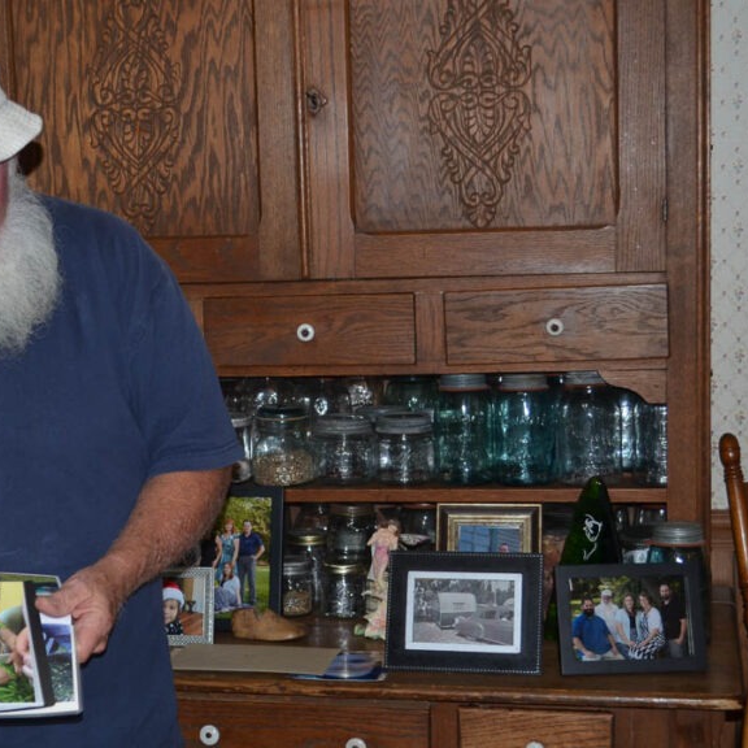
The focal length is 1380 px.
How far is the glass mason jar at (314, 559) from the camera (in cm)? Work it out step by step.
Edge pixels: (312, 527), (312, 608)
Actual span: about 15.6 cm
Span in the image = 608 - 527 = 81 px
Depth = focal length * actual span / span in the image = 1380 * 15.6 / 81 = 265.8 cm
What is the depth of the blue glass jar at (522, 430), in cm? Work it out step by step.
Edge pixels: (523, 373), (522, 486)
Actual span: about 20.9 cm
Span in the image = sqrt((523 - 522)^2 + (486 - 373)^2) = 113 px
Depth = focal length * actual span / span in the image = 1380 * 20.9 / 113 = 255.2 cm
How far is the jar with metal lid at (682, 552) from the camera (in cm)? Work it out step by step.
Edge pixels: (689, 521), (707, 641)
Actual span: about 20.5 cm
Span in the image = sqrt((707 - 689)^2 + (641 - 521)^2) = 121 px
Depth = focal length * actual span / span in the image = 1380 * 20.5 / 121 = 233.8 cm
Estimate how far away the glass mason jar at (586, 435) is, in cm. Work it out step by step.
Edge pixels: (578, 371), (583, 484)
Actual span: about 21.0 cm
Span in the image = sqrt((583 - 578)^2 + (484 - 371)^2) = 113 px
Depth = focal length * actual span / span in the image = 1380 * 21.0 / 113 = 256.5 cm
